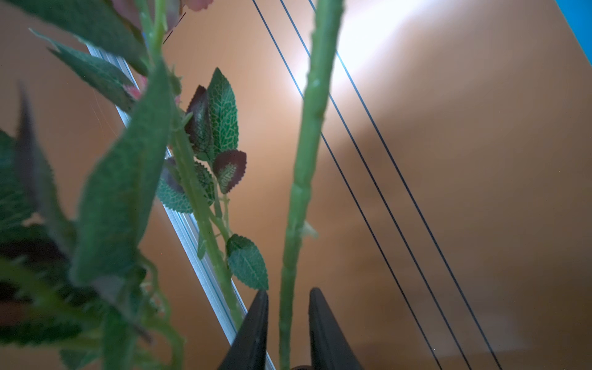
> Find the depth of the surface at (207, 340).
Roughly 15.9 in.
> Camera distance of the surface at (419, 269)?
Roughly 12.2 in.
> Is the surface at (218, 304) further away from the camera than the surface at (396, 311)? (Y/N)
Y.
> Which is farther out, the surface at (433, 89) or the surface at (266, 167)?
The surface at (266, 167).
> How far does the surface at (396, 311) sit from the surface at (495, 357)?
Roughly 5.0 in.
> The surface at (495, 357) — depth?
Roughly 11.4 in.
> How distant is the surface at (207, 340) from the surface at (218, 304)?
Roughly 2.3 in.
